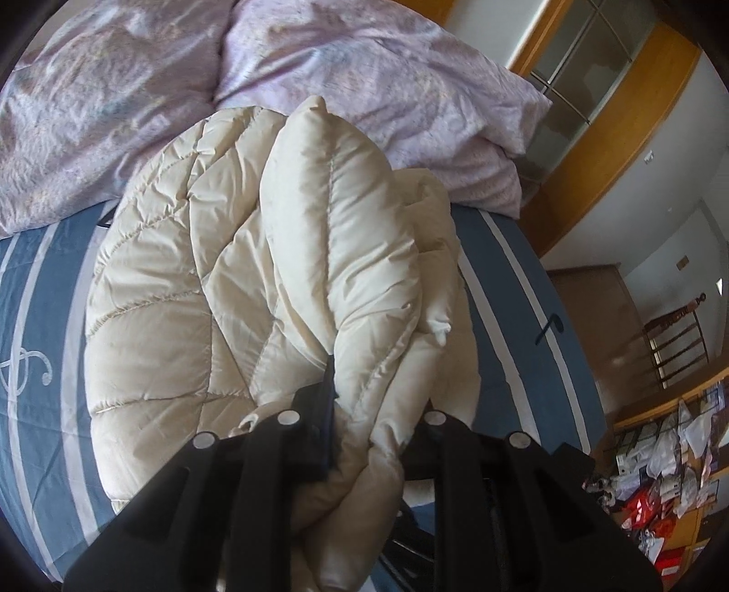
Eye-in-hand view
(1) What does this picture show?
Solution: It shows a black gripper holding a puffy cream garment above a bed with blue striped bedding in a home.
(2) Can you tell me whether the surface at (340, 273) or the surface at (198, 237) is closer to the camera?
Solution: surface at (340, 273)
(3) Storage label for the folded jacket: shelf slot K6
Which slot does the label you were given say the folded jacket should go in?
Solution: The label says it should go in shelf slot K6.
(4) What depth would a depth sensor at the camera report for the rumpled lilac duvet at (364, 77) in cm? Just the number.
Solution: 26.2
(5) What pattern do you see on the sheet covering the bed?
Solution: The sheet has pale stripes on a blue background.
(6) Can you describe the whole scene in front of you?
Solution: My black gripper is holding a cream quilted, puffy garment over a bed with a blue striped sheet. A rumpled pale lilac duvet lies at the far side of the bed. To the right are a wood-framed door with glass panes, a wooden railing and a shelf cluttered with bags and other items.
